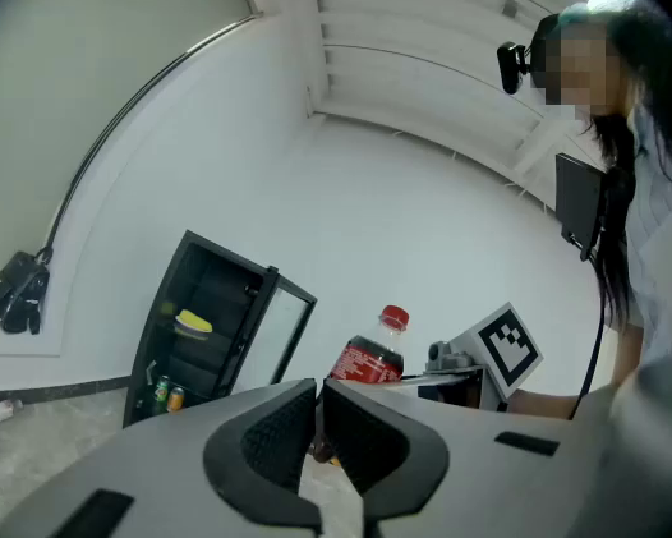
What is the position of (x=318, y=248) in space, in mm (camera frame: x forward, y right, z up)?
(1328, -118, 143)

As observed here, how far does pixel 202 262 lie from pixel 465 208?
185.1 centimetres

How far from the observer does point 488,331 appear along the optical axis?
0.433ft

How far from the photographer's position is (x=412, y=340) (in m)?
1.142

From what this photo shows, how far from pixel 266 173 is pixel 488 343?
1780 mm

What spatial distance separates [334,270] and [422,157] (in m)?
1.331

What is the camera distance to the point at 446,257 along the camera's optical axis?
1293 millimetres

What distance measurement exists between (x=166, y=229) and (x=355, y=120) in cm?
191.3

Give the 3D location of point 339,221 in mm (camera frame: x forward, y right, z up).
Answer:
(1388, 25, 345)

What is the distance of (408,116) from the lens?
1.456 meters

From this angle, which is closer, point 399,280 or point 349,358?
point 349,358

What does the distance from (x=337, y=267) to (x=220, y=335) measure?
32.31 inches

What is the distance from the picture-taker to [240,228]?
137.8 cm

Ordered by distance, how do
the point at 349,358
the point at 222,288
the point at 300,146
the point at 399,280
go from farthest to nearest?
the point at 300,146, the point at 399,280, the point at 222,288, the point at 349,358

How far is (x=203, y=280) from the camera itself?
2.784 feet

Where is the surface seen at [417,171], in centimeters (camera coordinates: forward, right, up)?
(152.4, 69.8, 83.6)

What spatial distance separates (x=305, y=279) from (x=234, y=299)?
0.497 meters

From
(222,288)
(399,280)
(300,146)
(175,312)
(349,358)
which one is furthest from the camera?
(300,146)

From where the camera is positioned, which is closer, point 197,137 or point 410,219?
point 197,137

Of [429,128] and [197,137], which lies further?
[429,128]

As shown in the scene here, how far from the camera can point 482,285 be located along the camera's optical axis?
1222 mm

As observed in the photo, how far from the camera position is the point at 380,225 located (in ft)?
4.514

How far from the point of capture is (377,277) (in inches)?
49.87
